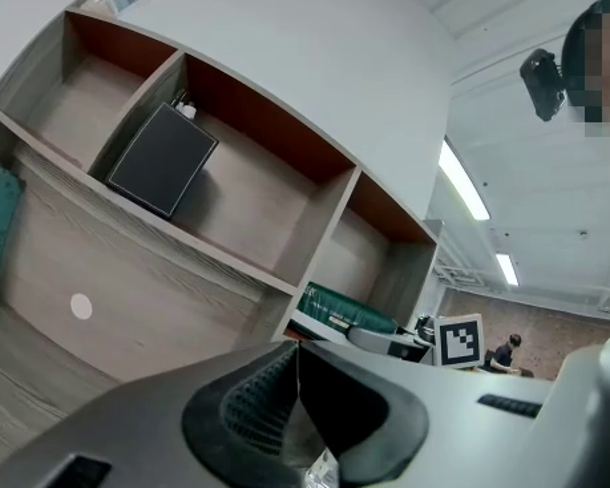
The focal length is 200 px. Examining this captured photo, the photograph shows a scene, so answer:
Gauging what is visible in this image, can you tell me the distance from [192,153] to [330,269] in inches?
13.22

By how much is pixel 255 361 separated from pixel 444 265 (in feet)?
17.147

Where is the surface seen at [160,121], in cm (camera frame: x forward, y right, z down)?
(17.6, -16.3, -14.0)

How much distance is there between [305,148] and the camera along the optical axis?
311mm

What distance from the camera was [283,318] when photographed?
253mm

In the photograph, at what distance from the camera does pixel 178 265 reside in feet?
0.995

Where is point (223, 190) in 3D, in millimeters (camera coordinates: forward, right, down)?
(341, -146, -97)

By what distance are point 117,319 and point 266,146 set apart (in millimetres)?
422

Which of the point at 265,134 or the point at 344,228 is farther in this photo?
the point at 344,228

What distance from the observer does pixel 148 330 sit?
0.284 m

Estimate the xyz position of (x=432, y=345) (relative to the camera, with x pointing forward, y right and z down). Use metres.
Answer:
(0.220, 0.166, 0.130)

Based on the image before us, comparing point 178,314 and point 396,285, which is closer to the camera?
point 178,314

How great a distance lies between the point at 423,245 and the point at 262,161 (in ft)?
1.259

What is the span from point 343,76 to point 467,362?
2.106 ft

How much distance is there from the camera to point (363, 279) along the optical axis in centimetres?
46.9

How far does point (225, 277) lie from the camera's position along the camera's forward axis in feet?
1.077

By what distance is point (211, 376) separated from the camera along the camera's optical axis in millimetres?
64

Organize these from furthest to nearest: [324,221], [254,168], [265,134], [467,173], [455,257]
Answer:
1. [455,257]
2. [467,173]
3. [254,168]
4. [265,134]
5. [324,221]

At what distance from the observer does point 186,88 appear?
0.247m

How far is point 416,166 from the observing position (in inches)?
21.55

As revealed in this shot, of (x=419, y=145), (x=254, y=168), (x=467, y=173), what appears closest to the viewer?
(x=254, y=168)

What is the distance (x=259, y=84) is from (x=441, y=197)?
2.885 metres

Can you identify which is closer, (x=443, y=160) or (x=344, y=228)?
(x=344, y=228)
